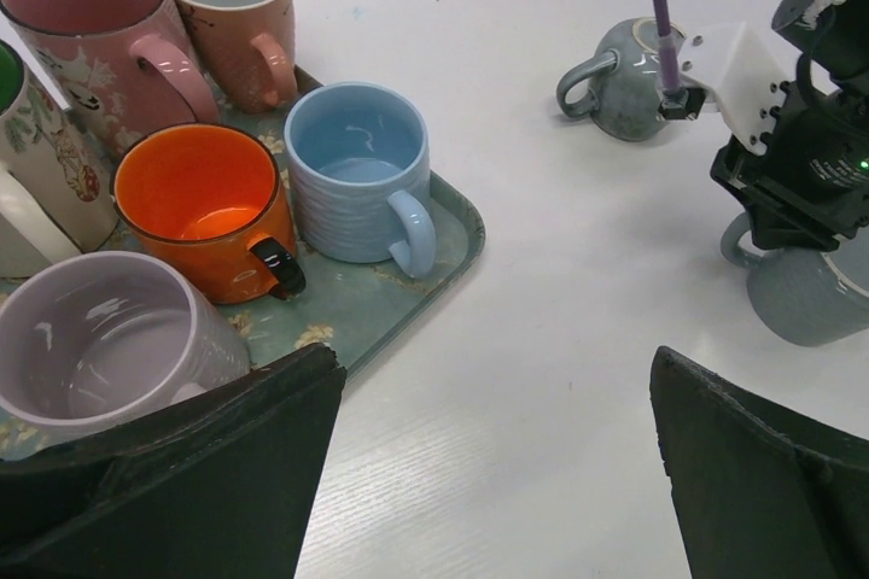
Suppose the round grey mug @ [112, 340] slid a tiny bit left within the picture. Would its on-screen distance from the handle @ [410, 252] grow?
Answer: yes
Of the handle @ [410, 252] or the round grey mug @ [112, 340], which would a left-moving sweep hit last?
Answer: the round grey mug
